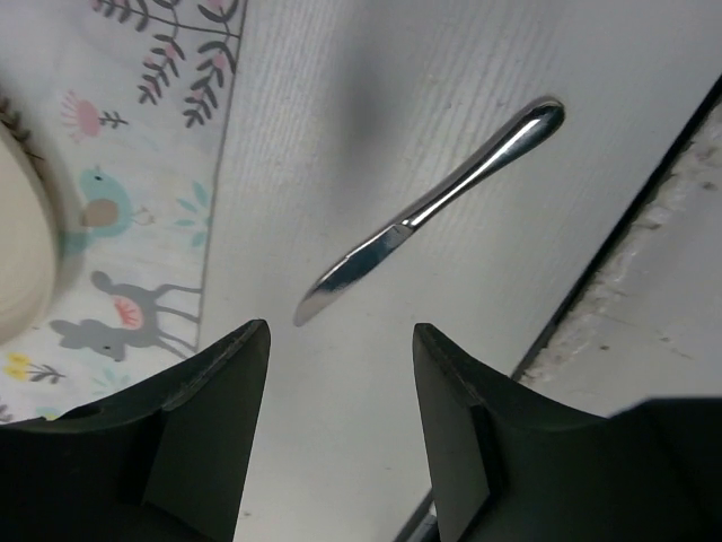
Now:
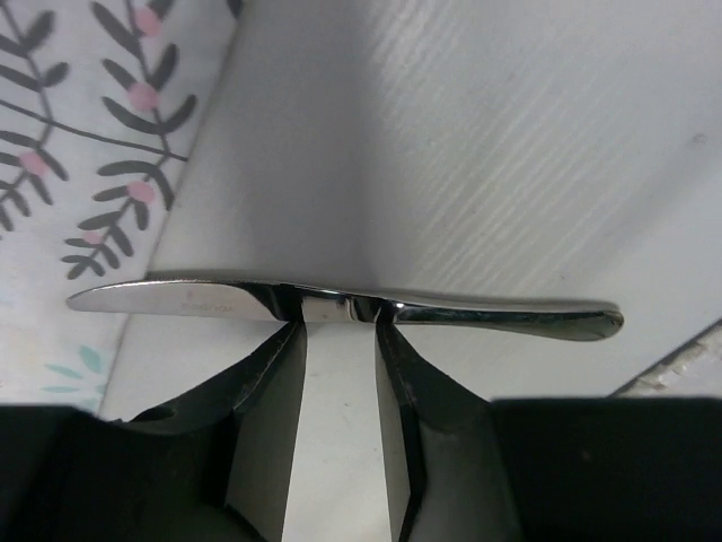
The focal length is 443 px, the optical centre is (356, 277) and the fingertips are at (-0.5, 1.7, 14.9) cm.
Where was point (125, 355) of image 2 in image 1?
[220, 193]
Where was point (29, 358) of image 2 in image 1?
[168, 193]
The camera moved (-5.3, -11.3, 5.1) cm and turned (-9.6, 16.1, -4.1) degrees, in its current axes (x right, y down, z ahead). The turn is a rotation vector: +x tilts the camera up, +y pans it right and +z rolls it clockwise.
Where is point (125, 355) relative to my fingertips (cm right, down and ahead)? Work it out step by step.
Same point in image 1: (220, 193)
Lens distortion: small
With the camera's turn undone = (220, 193) rotated by (9.6, -16.1, 4.1) degrees = (65, 77)
Disparity in y = 77 − 355 = -278 px
Pixels from centre = 77 − 277 = -200 px
Depth = (focal length × move down − pixels from centre × move ahead) / disparity = (443 × (-11.3) − (-200) × 5.1) / (-278) = (-5005.9 − (-1020)) / (-278) = -3985.9 / (-278) = 14.3 cm
Right of the camera = (x − centre x) × depth / focal length = (125 − 356) × 14.3 / 443 = -7.5 cm
Down from the camera = (y − centre y) × depth / focal length = (355 − 277) × 14.3 / 443 = 2.5 cm
Offset = (right, down, depth) − fingertips = (-7.5, 2.5, 14.3) − (-0.5, 1.7, 14.9) = (-7.0, 0.8, -0.6) cm
Between the fingers? no
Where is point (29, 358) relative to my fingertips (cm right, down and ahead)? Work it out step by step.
Same point in image 1: (168, 193)
Lens distortion: small
With the camera's turn undone = (168, 193) rotated by (9.6, -16.1, 4.1) degrees = (-10, 66)
Disparity in y = 66 − 358 = -292 px
Pixels from centre = 66 − 277 = -211 px
Depth = (focal length × move down − pixels from centre × move ahead) / disparity = (443 × (-11.3) − (-211) × 5.1) / (-292) = (-5005.9 − (-1076.1)) / (-292) = -3929.8 / (-292) = 13.5 cm
Right of the camera = (x − centre x) × depth / focal length = (29 − 356) × 13.5 / 443 = -10.0 cm
Down from the camera = (y − centre y) × depth / focal length = (358 − 277) × 13.5 / 443 = 2.5 cm
Offset = (right, down, depth) − fingertips = (-10.0, 2.5, 13.5) − (-0.5, 1.7, 14.9) = (-9.5, 0.8, -1.4) cm
Between the fingers? no
